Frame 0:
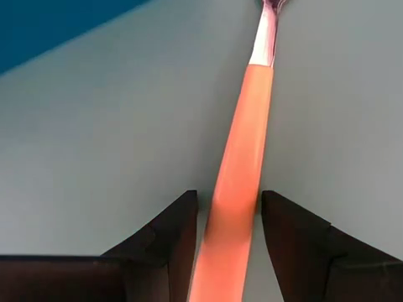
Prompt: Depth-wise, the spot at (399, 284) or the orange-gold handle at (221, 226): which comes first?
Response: The spot at (399, 284) and the orange-gold handle at (221, 226) differ in depth, and the closer of them is the spot at (399, 284).

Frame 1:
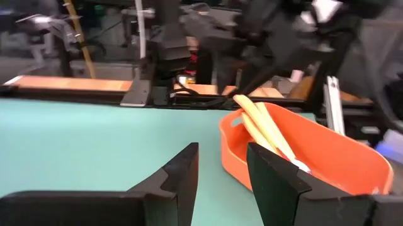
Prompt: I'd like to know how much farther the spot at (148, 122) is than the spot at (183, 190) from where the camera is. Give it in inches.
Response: Compared with the spot at (183, 190), the spot at (148, 122) is farther from the lens by 13.6 inches.

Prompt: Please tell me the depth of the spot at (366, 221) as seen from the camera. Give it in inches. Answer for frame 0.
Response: The camera sees the spot at (366, 221) at a depth of 4.1 inches.

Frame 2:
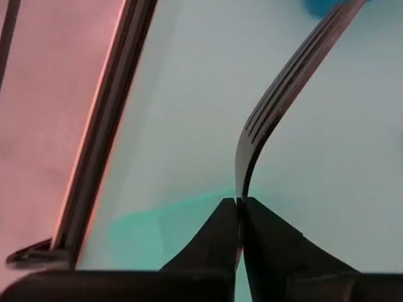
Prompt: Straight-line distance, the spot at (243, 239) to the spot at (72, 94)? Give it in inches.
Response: The distance separating the spot at (243, 239) and the spot at (72, 94) is roughly 53.6 inches.

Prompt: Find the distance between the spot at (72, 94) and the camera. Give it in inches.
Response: The spot at (72, 94) appears at a camera distance of 51.1 inches.

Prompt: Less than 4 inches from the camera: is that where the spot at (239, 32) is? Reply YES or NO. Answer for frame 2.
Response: NO

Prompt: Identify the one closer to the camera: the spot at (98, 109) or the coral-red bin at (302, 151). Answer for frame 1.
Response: Depth-wise, of the spot at (98, 109) and the coral-red bin at (302, 151), the nearer is the coral-red bin at (302, 151).

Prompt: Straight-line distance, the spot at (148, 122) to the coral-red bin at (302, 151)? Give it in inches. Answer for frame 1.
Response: The distance of the spot at (148, 122) from the coral-red bin at (302, 151) is about 11.4 inches.

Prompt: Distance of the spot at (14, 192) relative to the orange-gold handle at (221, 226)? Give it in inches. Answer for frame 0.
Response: As the crow flies, the orange-gold handle at (221, 226) to the spot at (14, 192) is 3.4 inches.

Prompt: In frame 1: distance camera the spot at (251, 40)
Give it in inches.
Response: Along the camera's viewing axis, the spot at (251, 40) is 9.5 inches out.

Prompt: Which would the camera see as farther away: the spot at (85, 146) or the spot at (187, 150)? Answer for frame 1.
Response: From the camera's viewpoint, the farther of the spot at (85, 146) and the spot at (187, 150) is the spot at (85, 146).

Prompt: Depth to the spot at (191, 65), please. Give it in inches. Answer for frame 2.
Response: Looking through the camera, the spot at (191, 65) is about 11.2 inches away.

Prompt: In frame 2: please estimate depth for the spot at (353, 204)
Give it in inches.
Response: The photo places the spot at (353, 204) at a depth of 9.4 inches.

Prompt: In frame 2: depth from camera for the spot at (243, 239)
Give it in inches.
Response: The estimated depth of the spot at (243, 239) from the camera is 3.5 inches.

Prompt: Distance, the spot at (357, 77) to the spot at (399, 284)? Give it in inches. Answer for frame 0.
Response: Taking depth into account, the spot at (357, 77) and the spot at (399, 284) are 3.4 inches apart.

